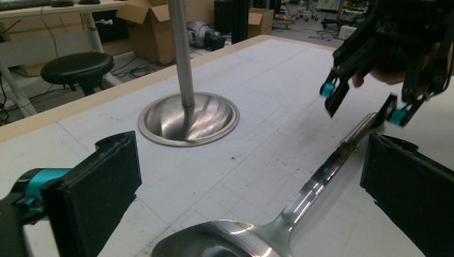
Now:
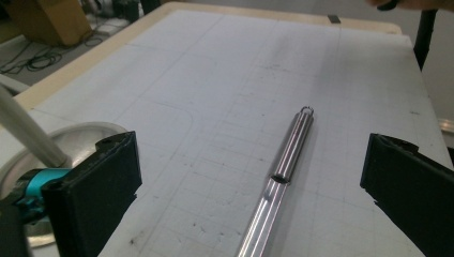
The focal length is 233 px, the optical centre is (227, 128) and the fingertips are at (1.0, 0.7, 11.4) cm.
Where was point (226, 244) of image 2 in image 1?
[301, 175]
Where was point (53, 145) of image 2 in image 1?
[192, 91]
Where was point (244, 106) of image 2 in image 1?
[322, 104]
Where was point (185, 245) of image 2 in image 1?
[271, 168]
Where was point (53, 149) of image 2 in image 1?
[192, 94]
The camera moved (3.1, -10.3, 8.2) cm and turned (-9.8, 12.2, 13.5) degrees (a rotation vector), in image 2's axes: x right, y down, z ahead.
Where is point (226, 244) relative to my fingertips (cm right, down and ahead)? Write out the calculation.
Same point in image 1: (301, 175)
Lens distortion: small
Without the rotation = (301, 175) rotated by (9.8, -12.2, -13.5) degrees = (253, 122)
Parallax in y = 122 − 244 = -122 px
Pixels from centre = 122 − 128 = -6 px
Depth = (focal length × move down − pixels from centre × move ahead) ÷ parallax = (233 × (-10.3) − (-6) × 8.2) ÷ (-122) = (-2399.9 − (-49.2)) ÷ (-122) = -2350.7 ÷ (-122) = 19.3 cm
Right of the camera = (x − centre x) × depth ÷ focal length = (226 − 227) × 19.3 ÷ 233 = -0.1 cm
Down from the camera = (y − centre y) × depth ÷ focal length = (244 − 128) × 19.3 ÷ 233 = 9.6 cm
Offset = (right, down, depth) − fingertips = (-0.1, 9.6, 19.3) − (1.0, 0.7, 11.4) = (-1.1, 8.9, 7.9) cm
Would the fingertips close on that exact spot? no
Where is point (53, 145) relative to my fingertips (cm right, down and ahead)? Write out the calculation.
Same point in image 1: (192, 91)
Lens distortion: small
Without the rotation = (192, 91) rotated by (9.8, -12.2, -13.5) degrees = (123, 62)
Parallax in y = 62 − 145 = -83 px
Pixels from centre = 62 − 128 = -66 px
Depth = (focal length × move down − pixels from centre × move ahead) ÷ parallax = (233 × (-10.3) − (-66) × 8.2) ÷ (-83) = (-2399.9 − (-541.2)) ÷ (-83) = -1858.7 ÷ (-83) = 22.4 cm
Right of the camera ≈ -16.9 cm
Down from the camera ≈ 1.6 cm
Offset = (right, down, depth) − fingertips = (-16.9, 1.6, 22.4) − (1.0, 0.7, 11.4) = (-17.9, 0.9, 11.0) cm
Would the fingertips close on that exact spot? no
